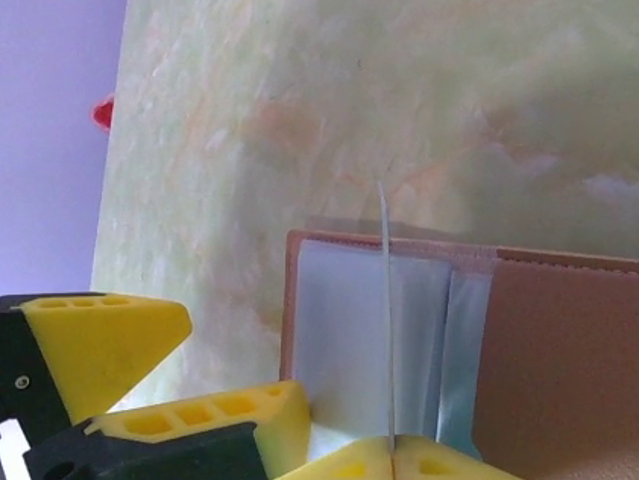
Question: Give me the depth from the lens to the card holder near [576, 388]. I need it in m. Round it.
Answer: Approx. 0.11 m.

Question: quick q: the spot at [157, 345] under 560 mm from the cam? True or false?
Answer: True.

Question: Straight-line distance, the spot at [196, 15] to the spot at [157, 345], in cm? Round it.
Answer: Approx. 21 cm.

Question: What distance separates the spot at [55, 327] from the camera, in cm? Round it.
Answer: Approx. 24 cm.

